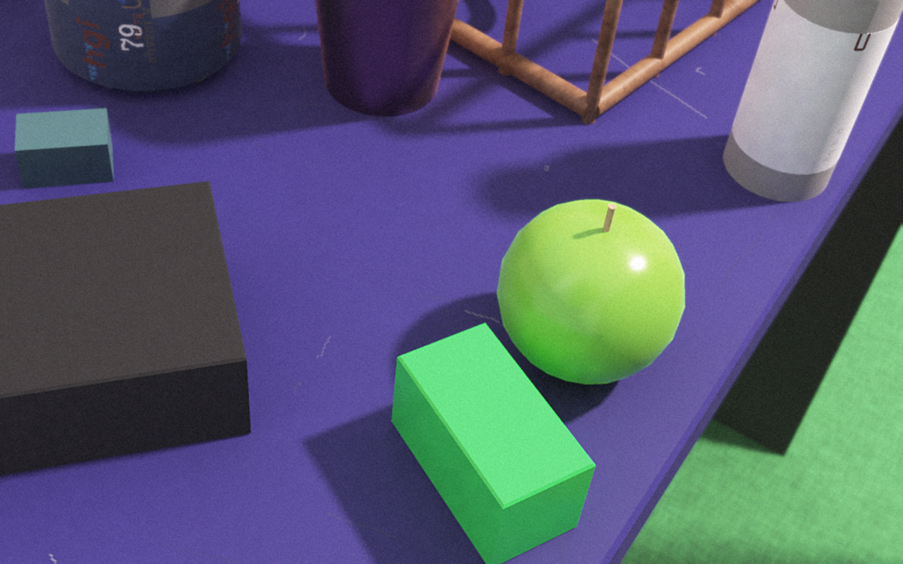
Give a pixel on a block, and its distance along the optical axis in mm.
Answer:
(489, 443), 338 mm

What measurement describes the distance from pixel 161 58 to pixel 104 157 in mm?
55

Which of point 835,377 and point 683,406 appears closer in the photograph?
point 683,406

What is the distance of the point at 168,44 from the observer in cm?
46.8

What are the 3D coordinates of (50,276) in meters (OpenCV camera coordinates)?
(-0.125, -0.002, 0.363)

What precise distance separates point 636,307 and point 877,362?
4.695 feet

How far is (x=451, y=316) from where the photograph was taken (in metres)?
0.418

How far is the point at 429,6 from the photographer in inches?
17.80

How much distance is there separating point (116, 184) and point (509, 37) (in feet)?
0.585

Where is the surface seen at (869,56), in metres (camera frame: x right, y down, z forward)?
(0.154, -0.083, 0.429)

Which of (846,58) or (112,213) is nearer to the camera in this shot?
(112,213)

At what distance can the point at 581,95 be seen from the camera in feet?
1.631

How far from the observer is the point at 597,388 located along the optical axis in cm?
40.0

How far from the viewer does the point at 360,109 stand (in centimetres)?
49.1

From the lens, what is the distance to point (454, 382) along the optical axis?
0.353 metres

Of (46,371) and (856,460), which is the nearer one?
(46,371)

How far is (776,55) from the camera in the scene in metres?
0.440

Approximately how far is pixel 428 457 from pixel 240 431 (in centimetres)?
6.1
